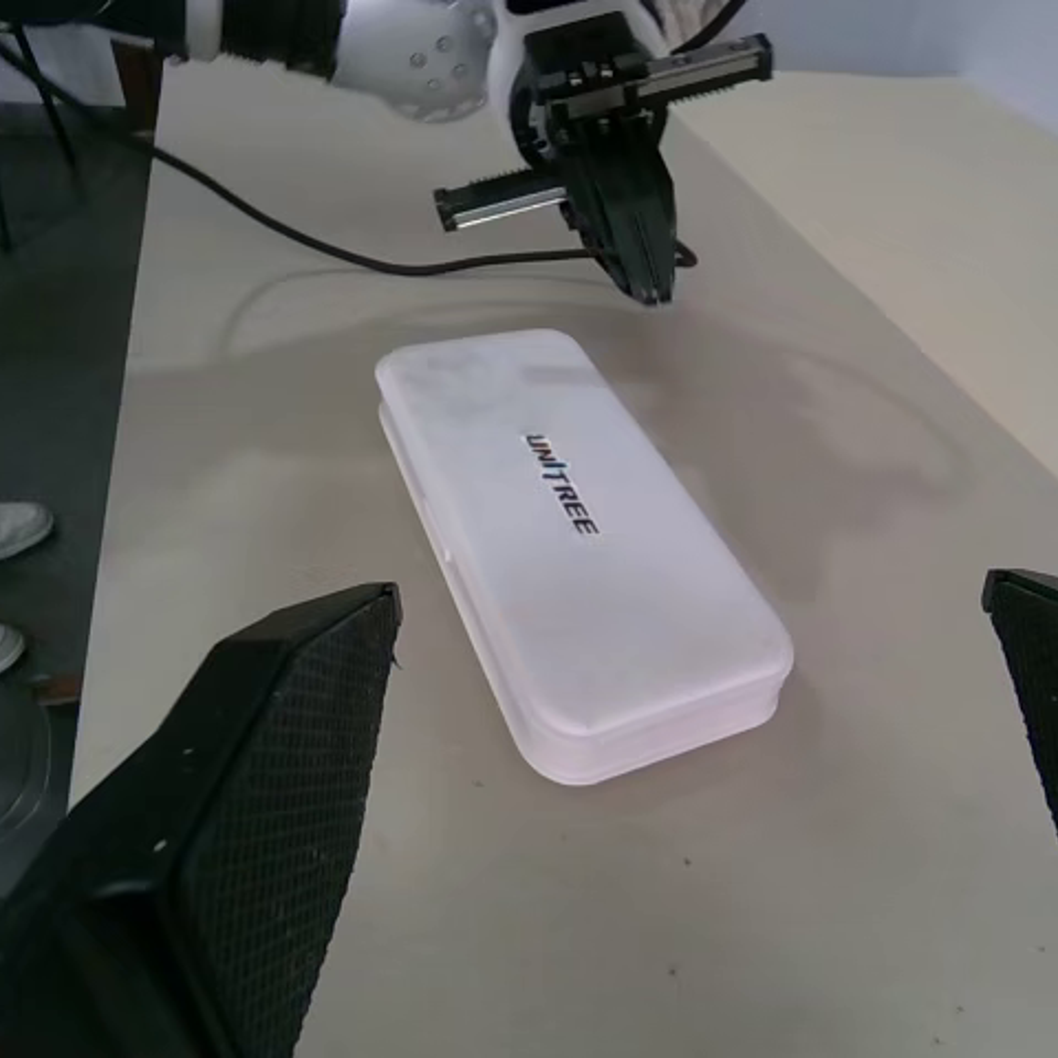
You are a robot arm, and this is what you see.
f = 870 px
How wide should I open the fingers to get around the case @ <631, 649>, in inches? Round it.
3 in.
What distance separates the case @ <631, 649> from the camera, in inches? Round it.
10 in.
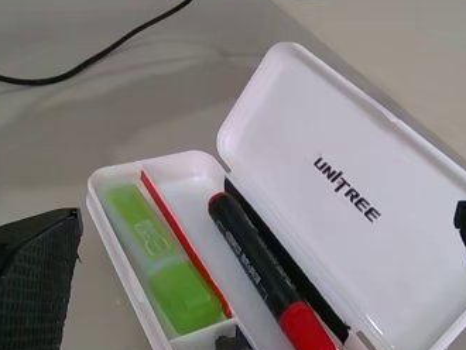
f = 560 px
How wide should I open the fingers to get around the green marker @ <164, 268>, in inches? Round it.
1 in.
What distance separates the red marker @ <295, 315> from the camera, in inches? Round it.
10 in.
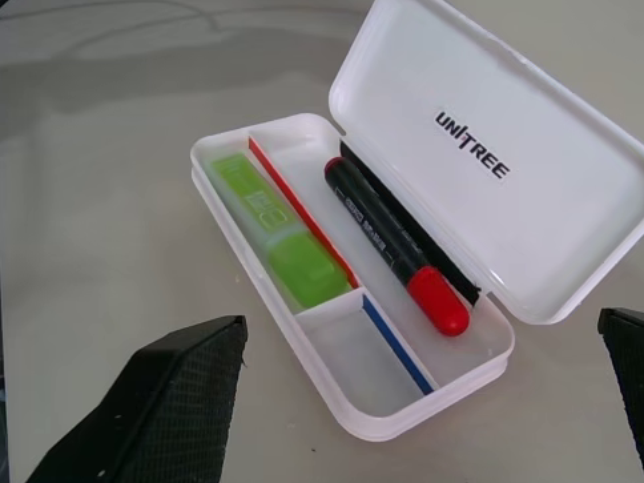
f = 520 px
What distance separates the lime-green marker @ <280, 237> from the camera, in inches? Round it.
10 in.
